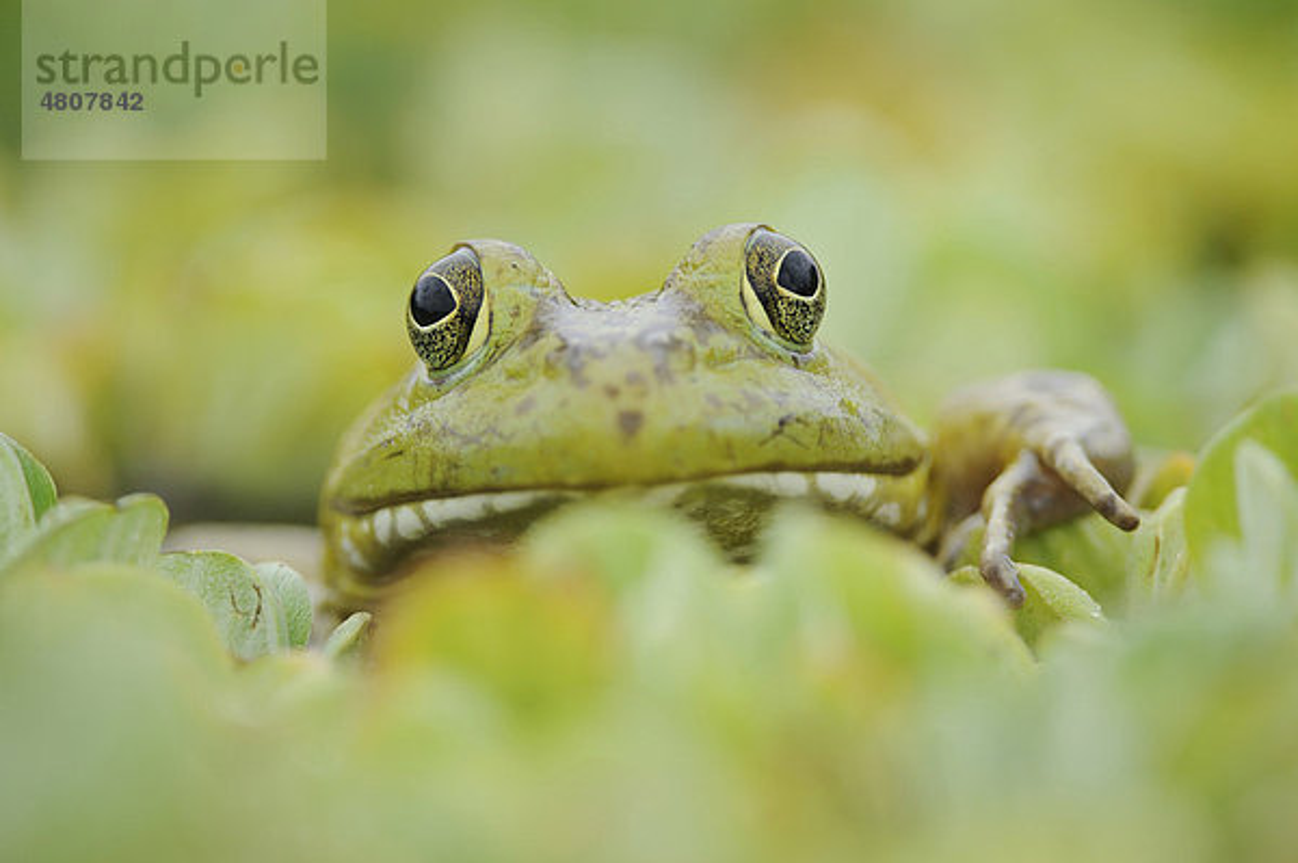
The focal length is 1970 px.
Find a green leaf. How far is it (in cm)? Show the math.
Location: (1043, 602)
Edges: (950, 574), (1104, 619)
Span in pixels = √((1104 − 950)² + (619 − 574)²) = 160 px
Actual span ≈ 1.7 cm
Distance from the camera = focal length × actual span / span in pixels = 1970 × 1.7 / 160 = 20.9 cm
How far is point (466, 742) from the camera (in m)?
0.161
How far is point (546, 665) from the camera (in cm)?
16.7
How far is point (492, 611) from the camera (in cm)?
16.8
